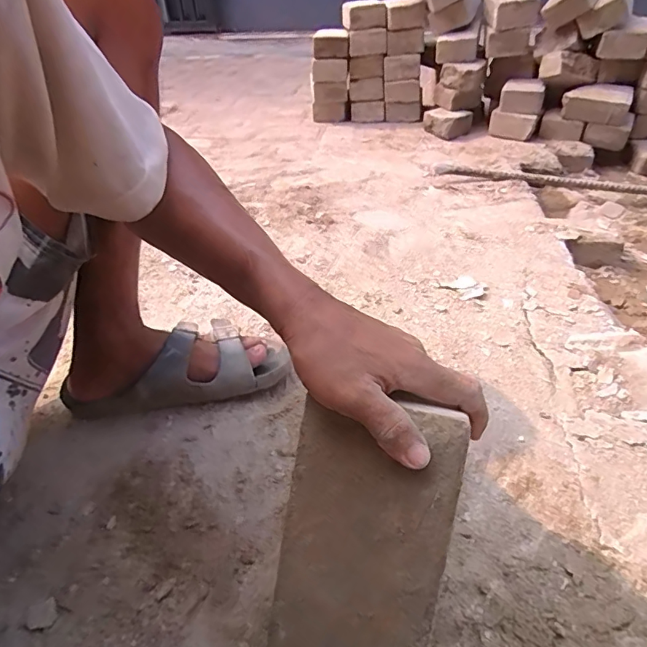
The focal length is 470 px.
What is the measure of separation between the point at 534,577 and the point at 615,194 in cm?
101.6

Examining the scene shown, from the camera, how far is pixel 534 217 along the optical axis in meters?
0.92

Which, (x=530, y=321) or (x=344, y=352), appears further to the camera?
(x=530, y=321)

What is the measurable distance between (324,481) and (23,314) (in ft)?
0.96

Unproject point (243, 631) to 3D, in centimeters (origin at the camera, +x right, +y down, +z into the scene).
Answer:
(-6.4, 24.7, 37.6)

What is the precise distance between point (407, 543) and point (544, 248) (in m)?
0.65

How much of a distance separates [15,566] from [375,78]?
4.610ft

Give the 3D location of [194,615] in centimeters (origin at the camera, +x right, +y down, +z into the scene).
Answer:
(-10.5, 23.8, 38.2)

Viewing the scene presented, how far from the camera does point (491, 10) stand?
4.056 feet

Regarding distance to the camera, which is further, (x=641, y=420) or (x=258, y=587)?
(x=641, y=420)

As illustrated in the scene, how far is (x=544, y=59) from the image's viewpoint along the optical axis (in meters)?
1.20

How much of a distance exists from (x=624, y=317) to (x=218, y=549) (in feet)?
2.22

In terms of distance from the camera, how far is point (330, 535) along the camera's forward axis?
30.1 cm

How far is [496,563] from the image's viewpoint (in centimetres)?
40.2

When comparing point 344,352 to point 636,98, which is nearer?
point 344,352

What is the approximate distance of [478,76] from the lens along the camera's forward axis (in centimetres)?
130.1

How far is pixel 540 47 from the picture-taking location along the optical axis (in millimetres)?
1198

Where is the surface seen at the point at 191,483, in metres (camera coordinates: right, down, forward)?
(-0.135, 0.163, 0.480)

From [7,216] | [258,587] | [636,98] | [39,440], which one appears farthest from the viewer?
[636,98]

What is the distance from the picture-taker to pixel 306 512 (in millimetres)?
307

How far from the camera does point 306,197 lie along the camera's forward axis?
1.05 m

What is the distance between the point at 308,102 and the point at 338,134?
12.47 inches

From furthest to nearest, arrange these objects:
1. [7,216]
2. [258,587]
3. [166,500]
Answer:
[166,500] > [258,587] > [7,216]
